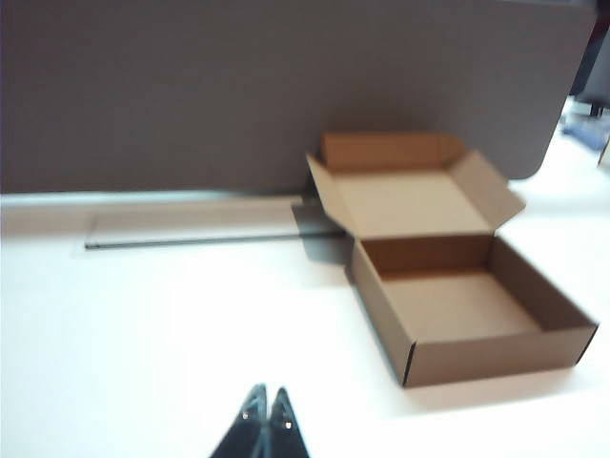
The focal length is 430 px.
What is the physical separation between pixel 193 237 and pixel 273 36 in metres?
0.313

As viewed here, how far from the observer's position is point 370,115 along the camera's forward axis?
72.0cm

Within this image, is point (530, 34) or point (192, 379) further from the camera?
point (530, 34)

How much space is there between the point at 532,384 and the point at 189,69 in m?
0.589

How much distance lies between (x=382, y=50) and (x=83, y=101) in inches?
17.57

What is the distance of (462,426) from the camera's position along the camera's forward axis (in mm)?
403

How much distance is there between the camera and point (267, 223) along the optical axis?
2.272 feet

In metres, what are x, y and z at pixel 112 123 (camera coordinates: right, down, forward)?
(-0.298, -0.159, 0.648)

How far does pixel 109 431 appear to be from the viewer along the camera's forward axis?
0.378 meters

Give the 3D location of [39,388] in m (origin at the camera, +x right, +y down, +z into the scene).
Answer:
(-0.258, 0.150, 0.410)

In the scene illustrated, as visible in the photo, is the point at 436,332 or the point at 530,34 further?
the point at 530,34

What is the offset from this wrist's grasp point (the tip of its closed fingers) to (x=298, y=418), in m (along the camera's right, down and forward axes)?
(-0.004, 0.135, 0.304)

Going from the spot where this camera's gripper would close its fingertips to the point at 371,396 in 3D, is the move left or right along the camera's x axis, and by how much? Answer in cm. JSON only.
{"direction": "right", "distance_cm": 6.6}

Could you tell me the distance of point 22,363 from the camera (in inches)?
17.09

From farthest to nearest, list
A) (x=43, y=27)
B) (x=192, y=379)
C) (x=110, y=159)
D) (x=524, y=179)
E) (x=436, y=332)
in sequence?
(x=524, y=179) > (x=110, y=159) > (x=43, y=27) > (x=436, y=332) > (x=192, y=379)

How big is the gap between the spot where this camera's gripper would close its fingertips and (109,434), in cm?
35.5

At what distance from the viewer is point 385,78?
689 millimetres

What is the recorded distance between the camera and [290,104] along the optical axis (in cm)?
68.3

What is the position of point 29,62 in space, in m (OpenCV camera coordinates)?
(-0.381, -0.225, 0.581)

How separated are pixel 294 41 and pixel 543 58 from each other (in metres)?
0.420

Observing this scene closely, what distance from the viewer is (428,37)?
66.7cm

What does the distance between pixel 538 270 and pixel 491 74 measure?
14.38 inches

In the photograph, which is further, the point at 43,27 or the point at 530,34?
the point at 530,34

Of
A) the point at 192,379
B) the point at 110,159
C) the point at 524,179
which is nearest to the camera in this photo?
the point at 192,379

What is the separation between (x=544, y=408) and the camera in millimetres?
425

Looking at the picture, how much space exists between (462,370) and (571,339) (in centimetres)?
11.7

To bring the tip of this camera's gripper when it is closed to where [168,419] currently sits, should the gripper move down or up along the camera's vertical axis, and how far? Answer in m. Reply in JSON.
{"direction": "down", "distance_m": 0.132}
